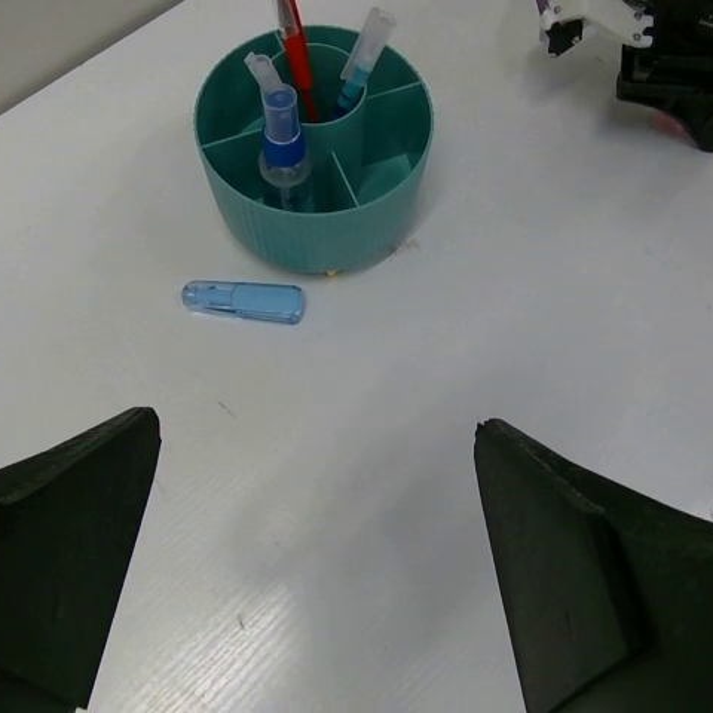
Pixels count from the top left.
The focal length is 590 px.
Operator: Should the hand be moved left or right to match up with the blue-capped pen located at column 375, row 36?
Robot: right
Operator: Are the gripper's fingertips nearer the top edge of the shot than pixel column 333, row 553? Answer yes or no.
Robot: yes
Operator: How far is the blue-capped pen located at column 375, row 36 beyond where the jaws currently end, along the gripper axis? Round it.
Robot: 0.25 meters
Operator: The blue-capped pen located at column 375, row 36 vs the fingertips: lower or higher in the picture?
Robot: higher
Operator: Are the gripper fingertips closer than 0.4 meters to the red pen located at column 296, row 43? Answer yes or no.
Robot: yes
